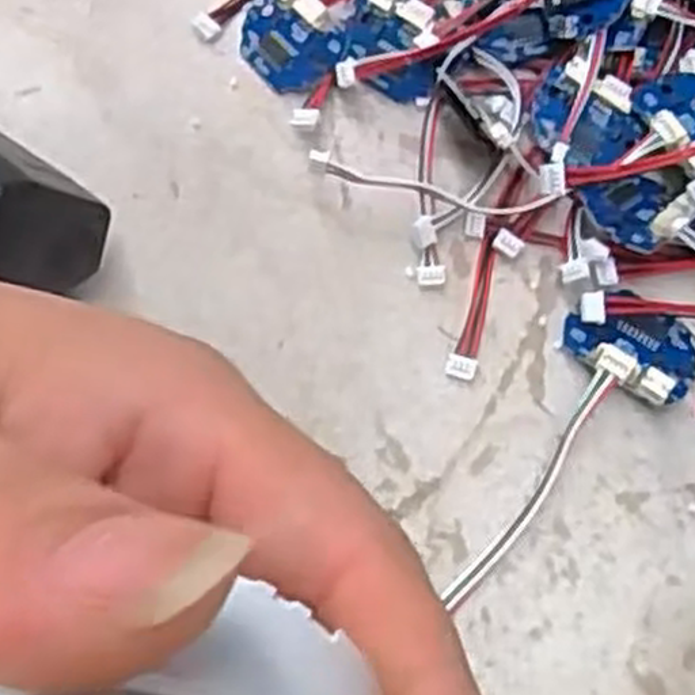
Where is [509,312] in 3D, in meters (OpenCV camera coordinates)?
(0.036, -0.008, 0.228)

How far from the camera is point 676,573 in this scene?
0.204 metres

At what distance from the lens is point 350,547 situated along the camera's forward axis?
13.2cm

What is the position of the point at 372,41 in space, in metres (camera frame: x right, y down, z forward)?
(0.006, -0.074, 0.251)

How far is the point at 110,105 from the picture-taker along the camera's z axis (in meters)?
0.255

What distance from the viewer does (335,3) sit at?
25.1cm

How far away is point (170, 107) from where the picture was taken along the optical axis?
0.833 ft

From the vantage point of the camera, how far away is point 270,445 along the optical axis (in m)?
0.137

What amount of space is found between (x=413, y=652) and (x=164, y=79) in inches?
6.81

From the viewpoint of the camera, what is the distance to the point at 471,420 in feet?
0.720

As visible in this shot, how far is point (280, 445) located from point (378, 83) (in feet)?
0.450

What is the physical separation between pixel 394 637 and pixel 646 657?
0.090m

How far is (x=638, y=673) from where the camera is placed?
197 mm

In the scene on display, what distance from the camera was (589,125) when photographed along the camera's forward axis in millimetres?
238

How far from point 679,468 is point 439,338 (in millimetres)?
57

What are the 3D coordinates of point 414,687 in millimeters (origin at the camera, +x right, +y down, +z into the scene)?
(8, 39, 125)
